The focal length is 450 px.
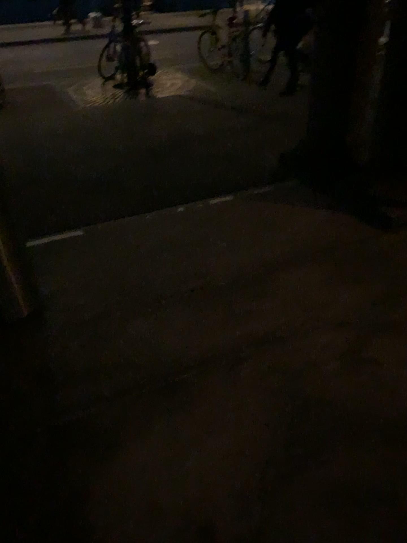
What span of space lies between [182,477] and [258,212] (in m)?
1.91

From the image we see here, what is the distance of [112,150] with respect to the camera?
4.74m

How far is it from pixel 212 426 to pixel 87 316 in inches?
34.2

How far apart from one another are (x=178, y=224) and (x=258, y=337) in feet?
3.76

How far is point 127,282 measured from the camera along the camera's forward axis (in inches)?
93.6

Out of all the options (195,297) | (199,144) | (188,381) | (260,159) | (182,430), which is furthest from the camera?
(199,144)

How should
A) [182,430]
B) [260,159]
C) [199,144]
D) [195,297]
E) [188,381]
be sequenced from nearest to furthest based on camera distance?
[182,430], [188,381], [195,297], [260,159], [199,144]

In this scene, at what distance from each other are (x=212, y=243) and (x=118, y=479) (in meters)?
1.50

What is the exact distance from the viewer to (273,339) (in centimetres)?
198

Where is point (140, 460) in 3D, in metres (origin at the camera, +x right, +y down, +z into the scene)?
(-0.21, 0.66, 1.52)

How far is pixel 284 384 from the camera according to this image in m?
1.77

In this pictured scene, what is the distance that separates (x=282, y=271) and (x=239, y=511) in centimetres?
129

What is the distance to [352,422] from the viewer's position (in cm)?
161

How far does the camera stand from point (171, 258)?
2545 mm

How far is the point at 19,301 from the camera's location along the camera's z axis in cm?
204

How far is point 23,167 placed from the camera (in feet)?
14.3

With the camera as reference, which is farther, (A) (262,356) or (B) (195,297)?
(B) (195,297)

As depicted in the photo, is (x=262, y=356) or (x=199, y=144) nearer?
(x=262, y=356)

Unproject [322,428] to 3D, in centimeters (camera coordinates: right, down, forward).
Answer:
(43, 58, 160)

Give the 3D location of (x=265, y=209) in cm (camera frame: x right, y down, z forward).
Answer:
(42, -37, 302)

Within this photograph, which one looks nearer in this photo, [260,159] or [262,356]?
[262,356]

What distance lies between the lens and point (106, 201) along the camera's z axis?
3615mm

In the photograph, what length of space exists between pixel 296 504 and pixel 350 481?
0.19 metres
